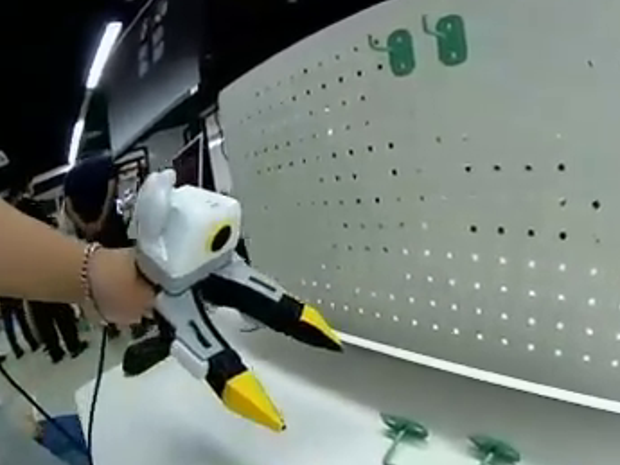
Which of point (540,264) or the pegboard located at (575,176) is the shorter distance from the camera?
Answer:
From the camera's viewpoint, the closer of point (540,264) and the pegboard located at (575,176) is the pegboard located at (575,176).
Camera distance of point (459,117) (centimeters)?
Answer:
Point (459,117) appears at a camera distance of 28.2 centimetres.
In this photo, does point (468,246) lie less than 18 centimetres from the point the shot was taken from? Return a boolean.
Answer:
false
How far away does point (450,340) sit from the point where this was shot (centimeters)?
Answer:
Point (450,340) has a depth from the camera of 34.4 centimetres.
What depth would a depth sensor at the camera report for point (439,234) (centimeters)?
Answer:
The distance from the camera to point (439,234) comes out to 32.5 centimetres.
